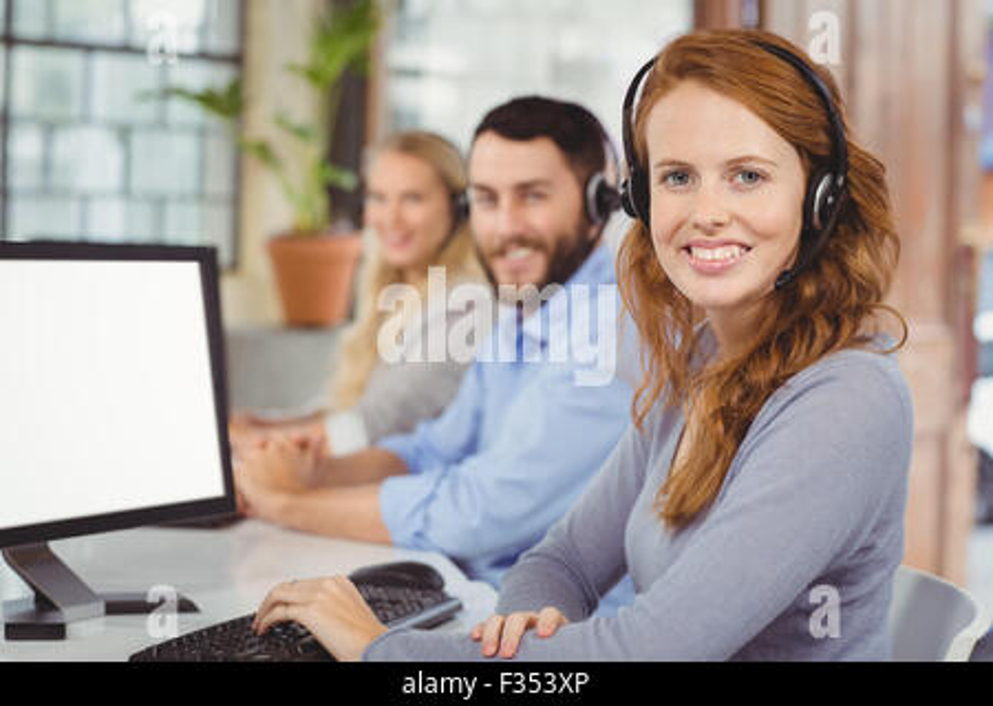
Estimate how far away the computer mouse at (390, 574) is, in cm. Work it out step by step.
Edges: (349, 575), (443, 578)
True span ≈ 10.9 cm
Span in pixels = √((443 − 349)² + (578 − 575)²) = 94 px
Focal length ≈ 1250 px
Distance = focal length × true span / span in pixels = 1250 × 10.9 / 94 = 144.9 cm
